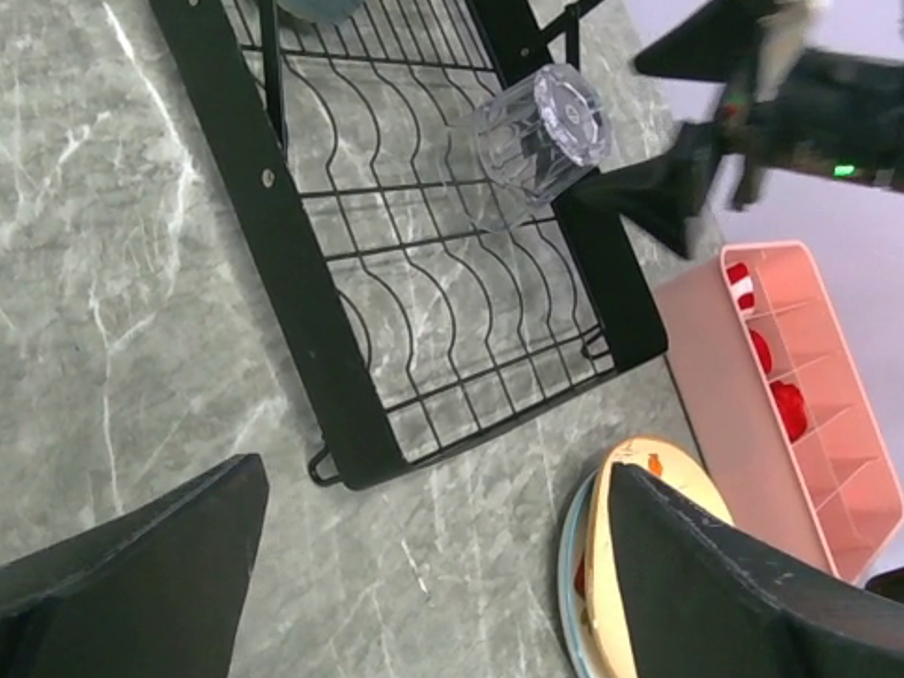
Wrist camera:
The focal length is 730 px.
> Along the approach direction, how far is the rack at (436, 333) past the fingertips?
248 mm
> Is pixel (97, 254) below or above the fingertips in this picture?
above
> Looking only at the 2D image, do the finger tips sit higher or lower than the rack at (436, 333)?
lower
